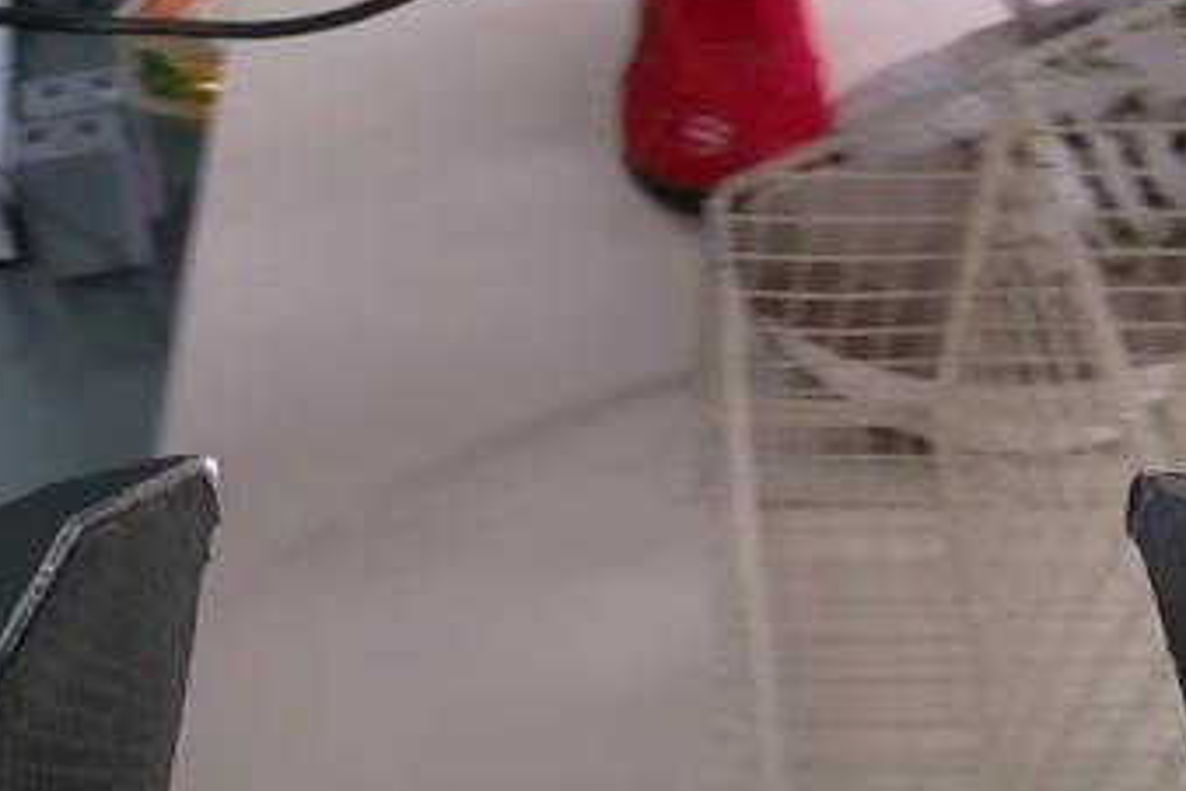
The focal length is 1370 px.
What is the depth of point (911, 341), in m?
0.38
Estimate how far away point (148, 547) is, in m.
0.09
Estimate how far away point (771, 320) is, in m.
0.38
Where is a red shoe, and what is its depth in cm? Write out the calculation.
Location: (722, 78)
Endpoints: (641, 29), (809, 29)
Size in the image = 809 - 641 = 168 px
Real size ≈ 5.9 cm
Distance = focal length · real size / size in the image = 1370 · 5.9 / 168 = 48.1 cm
